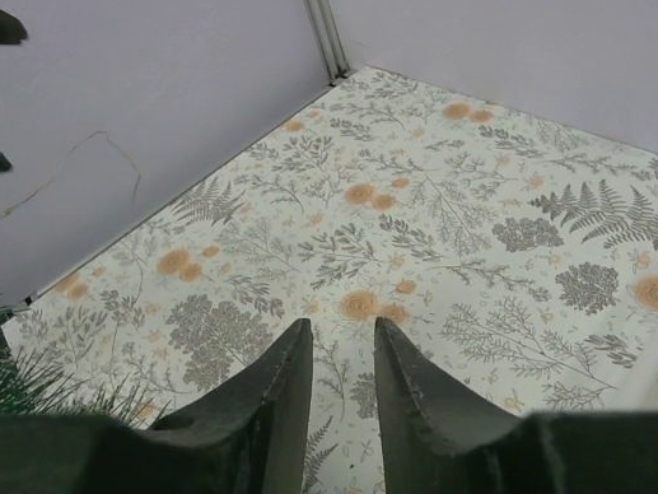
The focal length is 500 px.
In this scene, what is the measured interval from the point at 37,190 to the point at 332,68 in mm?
536

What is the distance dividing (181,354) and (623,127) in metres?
0.576

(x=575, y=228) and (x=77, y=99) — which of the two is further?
(x=77, y=99)

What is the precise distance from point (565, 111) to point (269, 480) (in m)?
0.669

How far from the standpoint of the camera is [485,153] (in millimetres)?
645

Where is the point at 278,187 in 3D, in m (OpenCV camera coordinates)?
(-0.072, -0.084, 0.719)

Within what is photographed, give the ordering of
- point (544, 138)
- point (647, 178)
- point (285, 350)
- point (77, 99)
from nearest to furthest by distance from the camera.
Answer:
point (285, 350) < point (647, 178) < point (544, 138) < point (77, 99)

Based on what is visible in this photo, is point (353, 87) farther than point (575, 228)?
Yes

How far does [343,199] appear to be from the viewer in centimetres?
66.2

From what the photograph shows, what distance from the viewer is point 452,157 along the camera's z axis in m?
0.659

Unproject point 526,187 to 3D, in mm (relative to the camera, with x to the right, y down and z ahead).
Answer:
(233, -70, 583)

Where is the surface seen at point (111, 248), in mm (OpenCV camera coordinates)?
(-316, 3, 734)

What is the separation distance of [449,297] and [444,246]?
0.235 ft

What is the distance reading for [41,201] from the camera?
28.90 inches

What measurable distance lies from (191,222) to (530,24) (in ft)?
1.667

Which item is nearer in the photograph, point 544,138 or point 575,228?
point 575,228

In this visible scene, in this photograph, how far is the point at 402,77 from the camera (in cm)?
83.2

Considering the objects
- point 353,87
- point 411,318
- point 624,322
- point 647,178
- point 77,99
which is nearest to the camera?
point 624,322

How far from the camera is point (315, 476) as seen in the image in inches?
16.63

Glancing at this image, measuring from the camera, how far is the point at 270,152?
788mm

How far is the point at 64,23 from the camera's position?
0.660 meters

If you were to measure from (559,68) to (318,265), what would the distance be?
14.70 inches

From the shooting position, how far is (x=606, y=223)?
516 millimetres
